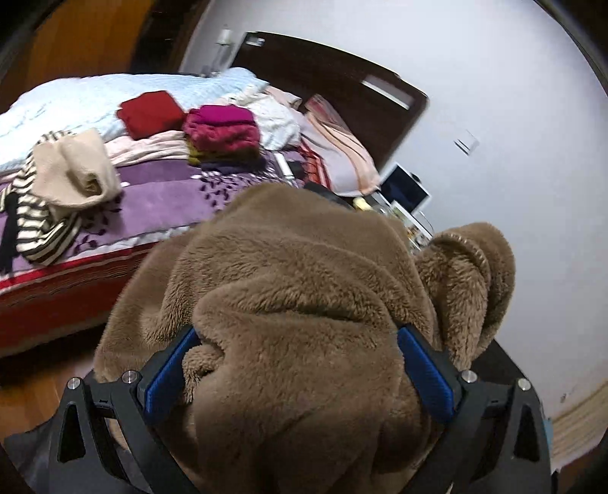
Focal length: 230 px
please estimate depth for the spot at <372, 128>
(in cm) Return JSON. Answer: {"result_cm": 99.1}
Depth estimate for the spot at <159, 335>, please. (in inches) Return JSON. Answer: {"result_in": 3.5}
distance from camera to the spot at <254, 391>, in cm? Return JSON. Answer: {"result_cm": 5.9}
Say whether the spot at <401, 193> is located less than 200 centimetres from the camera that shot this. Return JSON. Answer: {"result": true}
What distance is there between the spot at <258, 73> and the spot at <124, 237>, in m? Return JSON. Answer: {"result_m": 1.616}
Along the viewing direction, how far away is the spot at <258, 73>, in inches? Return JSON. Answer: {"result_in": 52.7}
